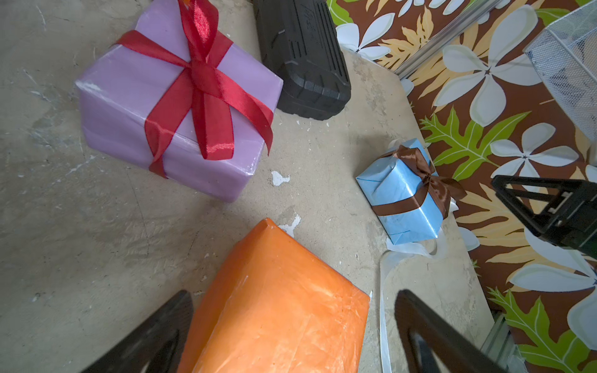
Tell me whether the orange box at 280,316 has to head closer to the camera or farther from the camera to reach the black case at 301,53. -> farther
Along the horizontal axis, is the brown ribbon at 444,188 right of the end effector? Reply YES or NO. -> YES
Should the gripper translate right or left in the image frame to increase separation from the orange box at 280,316? -> right
How should the gripper move sideways to get away from the light blue box at 388,183: to the left or to the right? -> left
From the black case at 301,53 to the light blue box at 388,183: what is the 3D move in camera-relative left/right, up/down and forward/back? In m, please. -> right 0.139 m / down 0.177 m / forward 0.027 m
do the fingertips undershoot the brown ribbon at 444,188 when the gripper goes 0.12 m forward? Reply YES or NO. -> YES
